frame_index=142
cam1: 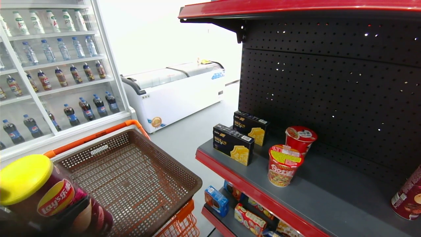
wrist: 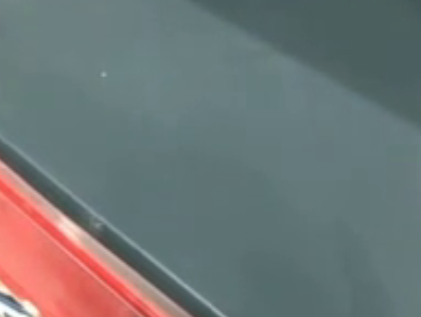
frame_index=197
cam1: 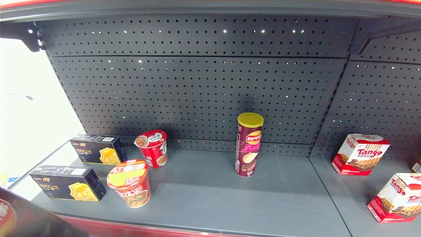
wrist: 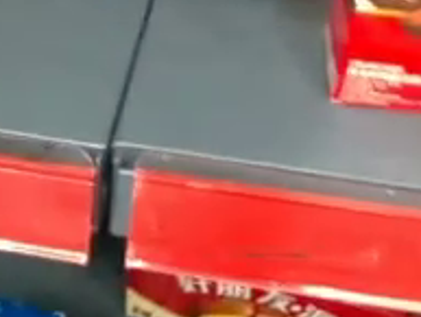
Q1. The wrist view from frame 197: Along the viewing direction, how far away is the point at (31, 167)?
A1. 0.275 metres.

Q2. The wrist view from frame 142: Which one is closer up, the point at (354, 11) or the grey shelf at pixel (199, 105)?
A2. The grey shelf at pixel (199, 105).

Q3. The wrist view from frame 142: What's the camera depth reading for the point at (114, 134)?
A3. 0.282 metres.

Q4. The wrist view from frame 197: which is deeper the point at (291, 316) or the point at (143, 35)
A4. The point at (291, 316).

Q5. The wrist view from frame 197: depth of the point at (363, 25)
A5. 0.272 metres.

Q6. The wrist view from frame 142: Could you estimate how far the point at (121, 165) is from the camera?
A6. 0.272 metres.

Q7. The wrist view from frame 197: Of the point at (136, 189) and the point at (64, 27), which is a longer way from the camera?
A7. The point at (64, 27).

